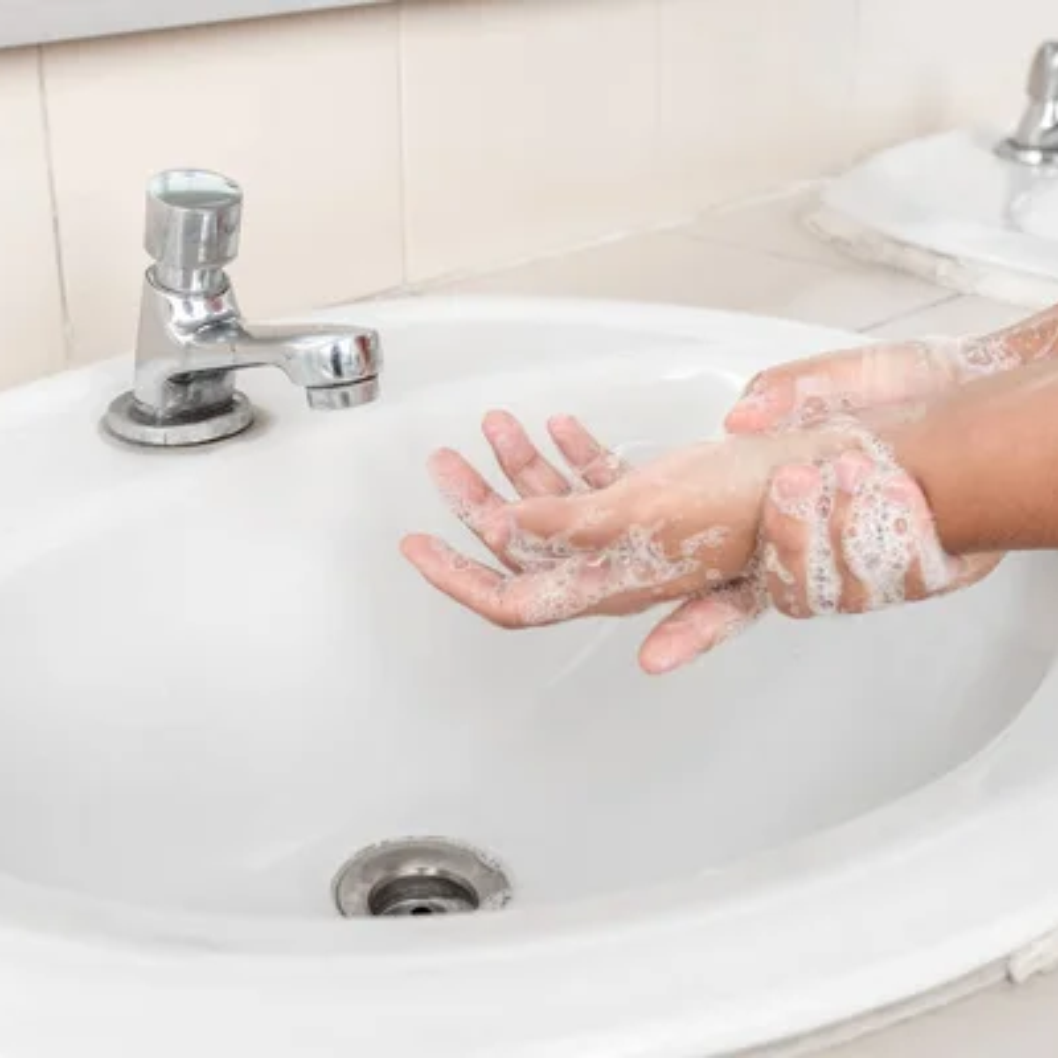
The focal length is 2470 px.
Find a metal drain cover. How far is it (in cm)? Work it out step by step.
Position in the image: (419, 879)
Endpoints: (334, 884), (506, 876)
Size in pixels = √((506 − 334)² + (884 − 876)²) = 172 px
True size ≈ 6.1 cm
Depth = focal length × true size / size in pixels = 2470 × 6.1 / 172 = 87.6 cm
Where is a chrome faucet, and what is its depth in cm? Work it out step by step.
Position in the image: (218, 329)
Endpoints: (149, 183), (252, 421)
Size in pixels = √((252 − 149)² + (421 − 183)²) = 259 px
True size ≈ 9.0 cm
Depth = focal length × true size / size in pixels = 2470 × 9.0 / 259 = 85.8 cm
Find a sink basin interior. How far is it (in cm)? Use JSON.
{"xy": [384, 694], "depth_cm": 91.6}
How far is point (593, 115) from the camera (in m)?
1.132
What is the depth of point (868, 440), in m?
0.733
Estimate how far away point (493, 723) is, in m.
0.928
